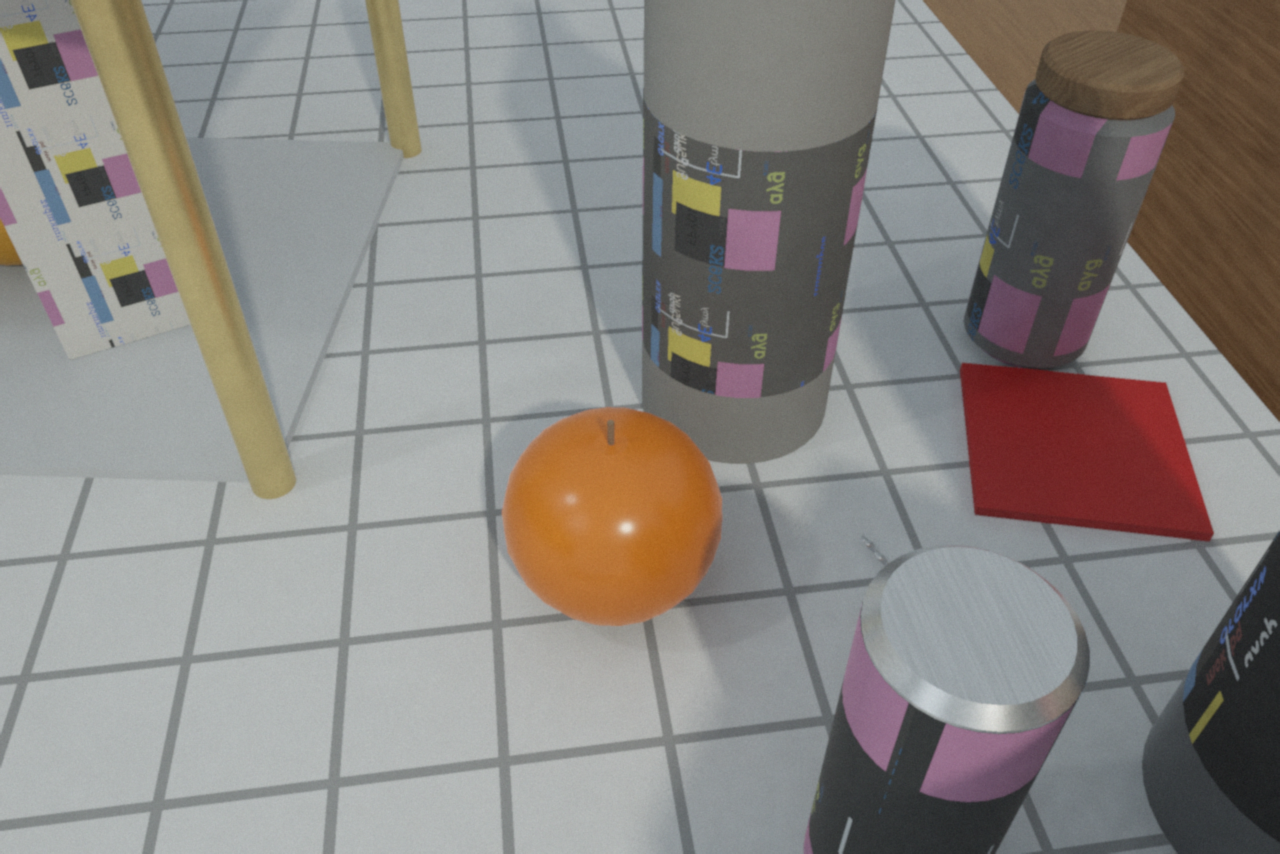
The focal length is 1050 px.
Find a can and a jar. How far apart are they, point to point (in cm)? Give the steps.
Can: pixel (946, 705), depth ~ 23.2 cm
Jar: pixel (1070, 194), depth ~ 44.6 cm
Offset across the image ~ 19.8 cm
Depth offset = 44.6 - 23.2 = 21.4 cm
Total distance = sqrt(offset across the image**2 + depth offset**2) = sqrt(19.8**2 + 21.4**2) = 29.2 cm
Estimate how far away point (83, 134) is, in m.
0.451
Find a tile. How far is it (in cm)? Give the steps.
Position in the image: (1079, 452)
Edges: (967, 439), (1191, 462)
Size in pixels = sqrt((1191 - 967)**2 + (462 - 439)**2) = 225 px
True size ~ 9.7 cm
Distance from the camera = focal length * true size / size in pixels = 1050 * 9.7 / 225 = 45.3 cm
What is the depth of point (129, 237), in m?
0.489
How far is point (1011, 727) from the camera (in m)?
0.230
